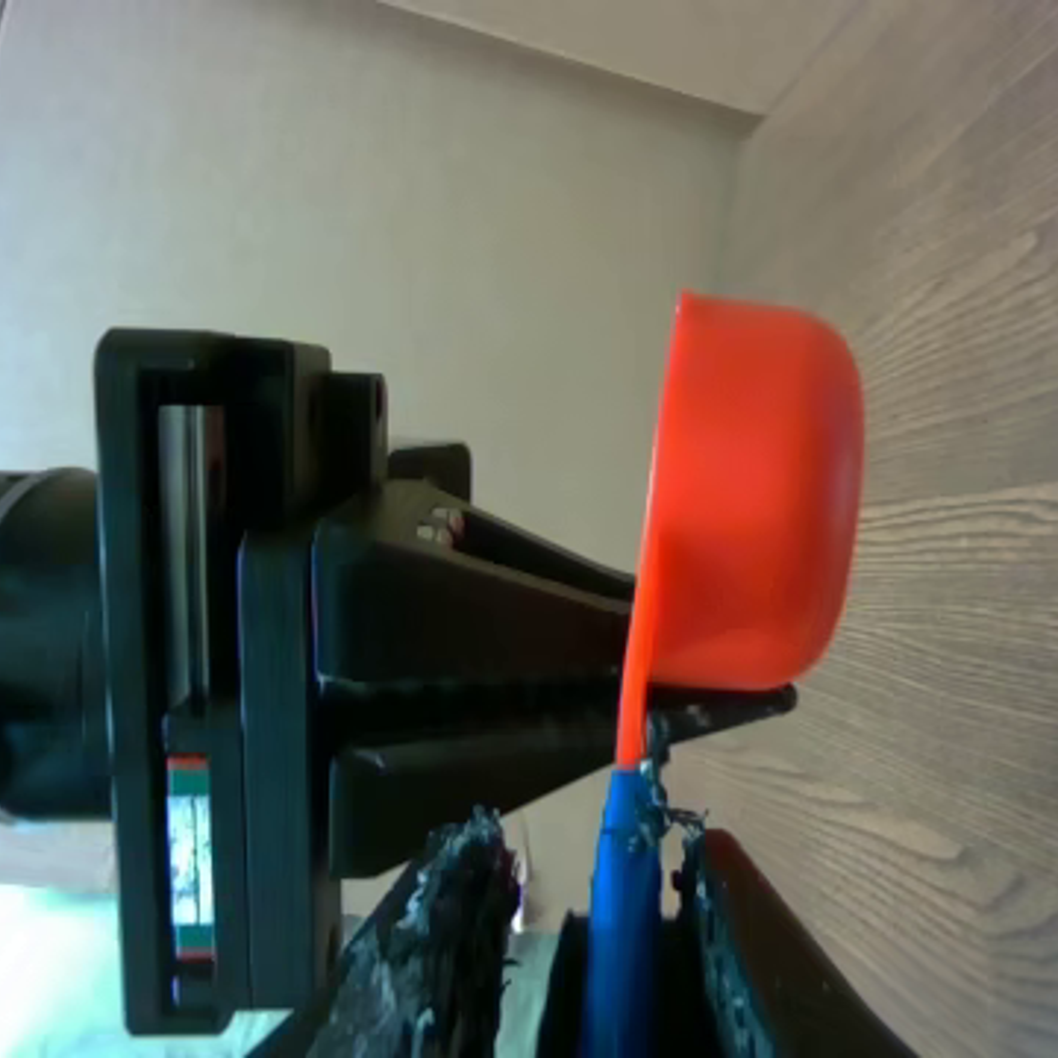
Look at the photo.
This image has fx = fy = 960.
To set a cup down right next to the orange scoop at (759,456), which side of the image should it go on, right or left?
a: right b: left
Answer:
a
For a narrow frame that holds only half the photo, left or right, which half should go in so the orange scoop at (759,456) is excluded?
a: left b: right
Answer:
a
